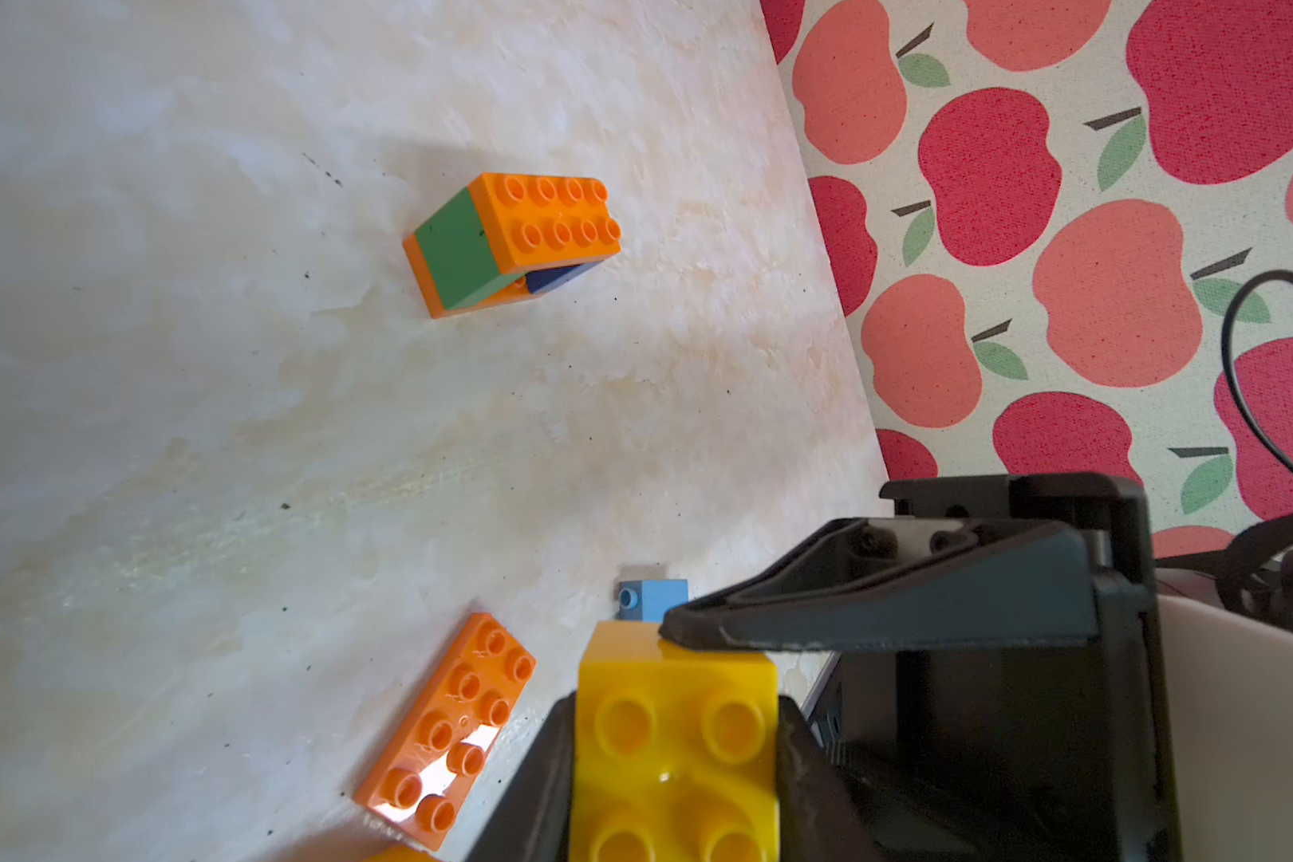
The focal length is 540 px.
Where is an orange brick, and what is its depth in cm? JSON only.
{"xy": [413, 790], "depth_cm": 17.1}
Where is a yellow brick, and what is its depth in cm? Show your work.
Location: (674, 803)
Edges: (575, 762), (774, 768)
Apparent size = sqrt((774 - 575)**2 + (768 - 762)**2) = 199 px
Real size ~ 2.9 cm
Depth = focal length * real size / apparent size = 540 * 2.9 / 199 = 7.9 cm
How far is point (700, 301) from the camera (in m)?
0.40
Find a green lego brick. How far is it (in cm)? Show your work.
Location: (455, 249)
Edges: (434, 214), (486, 297)
Apparent size = sqrt((486 - 434)**2 + (297 - 214)**2) = 98 px
Real size ~ 3.6 cm
Depth = focal length * real size / apparent size = 540 * 3.6 / 98 = 19.8 cm
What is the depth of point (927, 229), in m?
0.67
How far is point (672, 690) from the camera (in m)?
0.08
